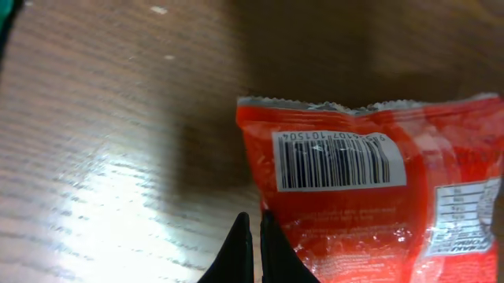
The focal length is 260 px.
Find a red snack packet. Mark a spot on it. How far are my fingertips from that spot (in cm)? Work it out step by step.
Where the fingertips would meet: pixel (249, 234), depth ≈ 9.5 cm
Red snack packet: pixel (376, 175), depth ≈ 9.3 cm
Ahead = object depth - fingertip depth = 9.3 - 9.5 = -0.2 cm
Right of the fingertips ≈ 4.6 cm
Down from the fingertips ≈ -2.2 cm
Distance = √(ahead² + right² + down²) = √((-0.2)² + 4.6² + (-2.2)²) = 5.1 cm
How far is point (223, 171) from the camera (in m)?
0.114
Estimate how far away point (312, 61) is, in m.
0.115
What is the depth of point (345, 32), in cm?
11.6
